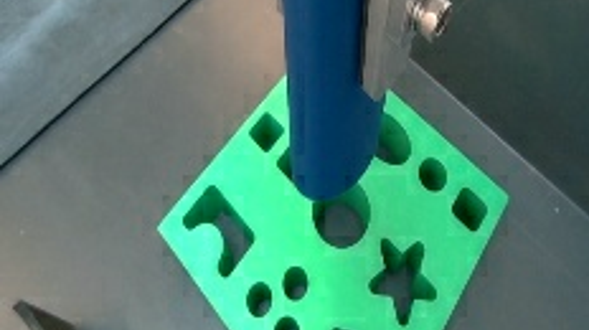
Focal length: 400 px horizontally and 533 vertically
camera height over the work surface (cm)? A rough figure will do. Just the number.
39
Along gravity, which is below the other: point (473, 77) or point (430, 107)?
point (430, 107)
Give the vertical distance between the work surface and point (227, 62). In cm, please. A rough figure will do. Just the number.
0
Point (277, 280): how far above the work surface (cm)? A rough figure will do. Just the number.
5
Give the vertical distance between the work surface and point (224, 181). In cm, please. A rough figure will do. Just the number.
5
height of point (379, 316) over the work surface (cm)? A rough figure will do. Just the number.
5
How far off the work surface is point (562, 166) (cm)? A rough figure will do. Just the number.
2
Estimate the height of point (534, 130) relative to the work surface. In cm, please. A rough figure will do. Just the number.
3
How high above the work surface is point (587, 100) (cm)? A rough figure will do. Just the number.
9
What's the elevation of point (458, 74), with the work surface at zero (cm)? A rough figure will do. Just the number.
2
